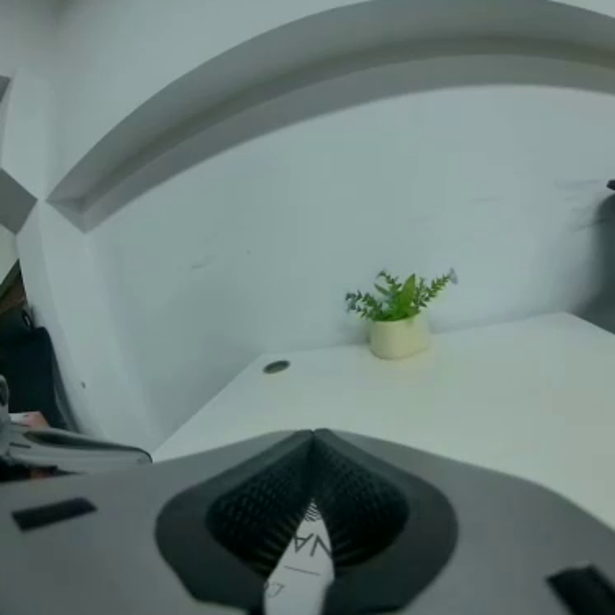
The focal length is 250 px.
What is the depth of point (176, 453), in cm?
31.3
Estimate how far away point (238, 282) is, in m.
0.674
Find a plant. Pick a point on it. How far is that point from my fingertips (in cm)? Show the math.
Where the fingertips would meet: pixel (293, 423), depth ≈ 10.7 cm
Plant: pixel (399, 299), depth ≈ 49.1 cm
Ahead = object depth − fingertip depth = 49.1 − 10.7 = 38.4 cm
Right of the fingertips ≈ 19.3 cm
Down from the fingertips ≈ -6.8 cm
Total distance = √(ahead² + right² + down²) = √(38.4² + 19.3² + (-6.8)²) = 43.5 cm
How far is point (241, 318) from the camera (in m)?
0.695
